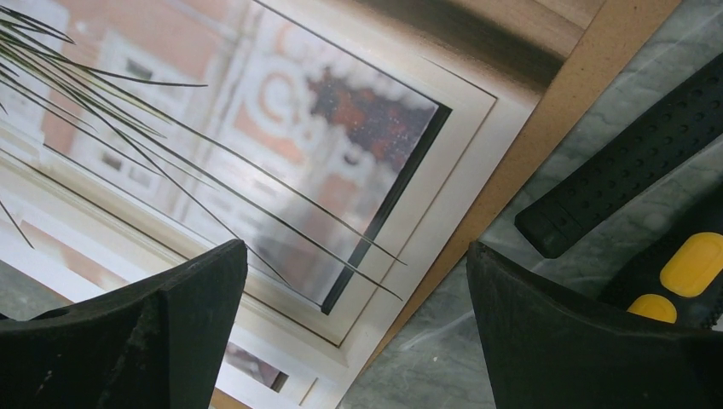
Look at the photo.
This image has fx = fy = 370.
The wooden strip at pixel <628, 19> sits 127 mm from the gripper's fingertips.
